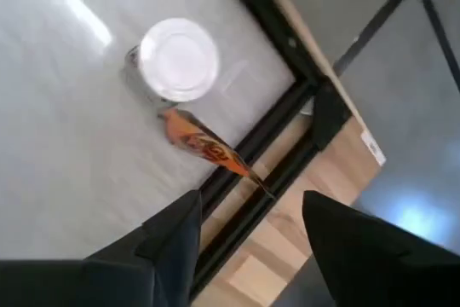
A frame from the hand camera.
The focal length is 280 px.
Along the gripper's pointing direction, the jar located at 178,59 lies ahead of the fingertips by 6.6 centimeters.
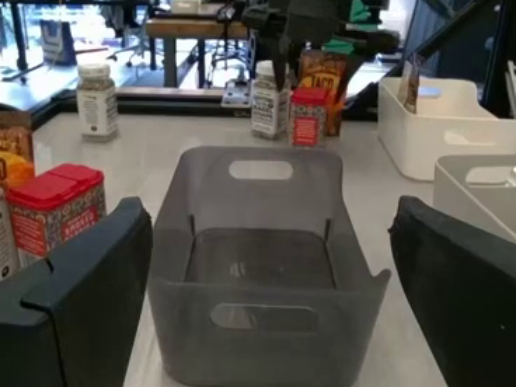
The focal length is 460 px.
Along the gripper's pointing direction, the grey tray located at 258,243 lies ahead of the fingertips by 28.3 centimeters.
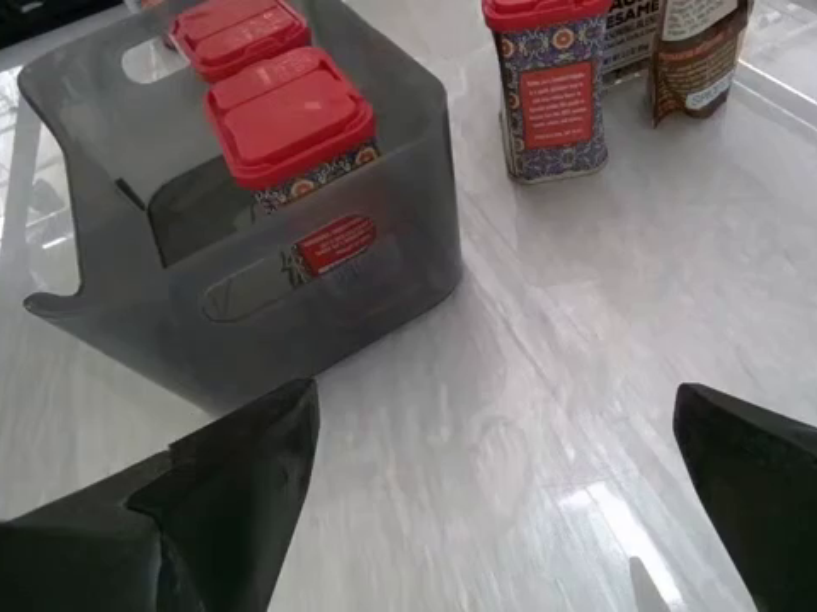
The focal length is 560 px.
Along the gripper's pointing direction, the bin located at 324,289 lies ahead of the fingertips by 8.3 centimeters.
